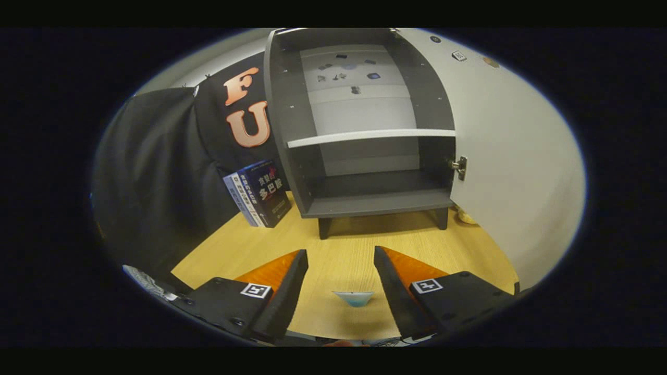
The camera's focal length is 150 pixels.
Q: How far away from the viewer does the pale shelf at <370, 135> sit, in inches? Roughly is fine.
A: 14 inches, roughly.
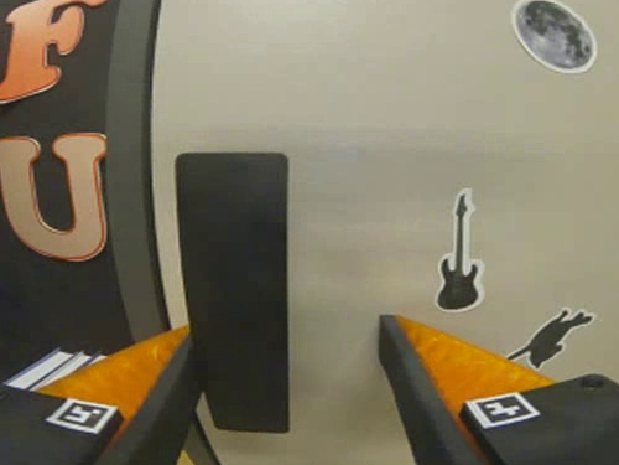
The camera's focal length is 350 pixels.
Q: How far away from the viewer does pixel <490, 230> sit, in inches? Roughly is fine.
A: 6 inches, roughly.
